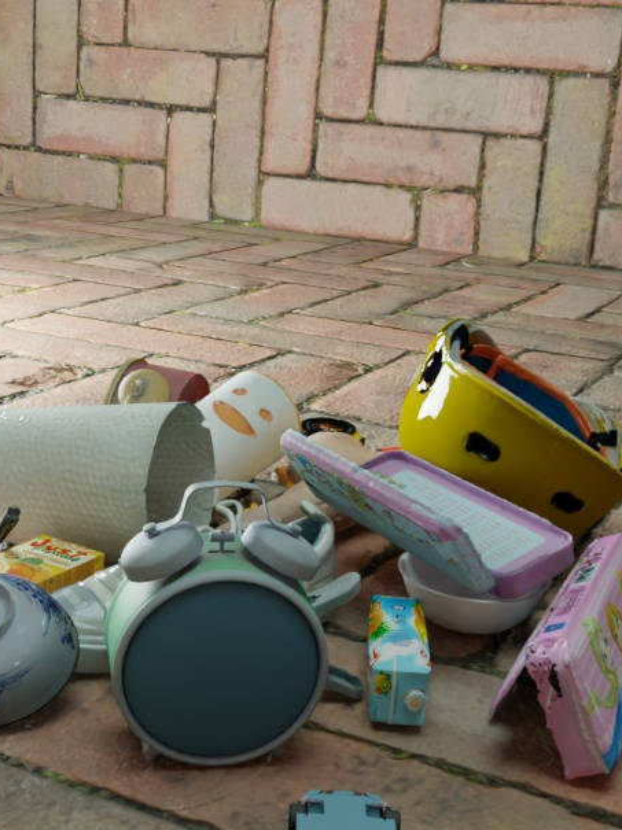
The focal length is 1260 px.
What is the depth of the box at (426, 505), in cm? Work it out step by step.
Endpoints: (279, 442), (557, 575)
Actual span ≈ 22.5 cm
Span in the image = sqrt((557 - 279)^2 + (575 - 442)^2) = 308 px
Distance from the camera = focal length * actual span / span in the image = 1260 * 22.5 / 308 = 92.0 cm
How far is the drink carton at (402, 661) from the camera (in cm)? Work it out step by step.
Endpoints: (402, 597), (396, 726)
Actual span ≈ 8.4 cm
Span in the image = sqrt((402 - 396)^2 + (726 - 597)^2) = 129 px
Distance from the camera = focal length * actual span / span in the image = 1260 * 8.4 / 129 = 82.0 cm
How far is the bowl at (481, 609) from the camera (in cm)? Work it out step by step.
Endpoints: (397, 565), (541, 598)
Actual span ≈ 10.8 cm
Span in the image = sqrt((541 - 397)^2 + (598 - 565)^2) = 148 px
Distance from the camera = focal length * actual span / span in the image = 1260 * 10.8 / 148 = 91.9 cm
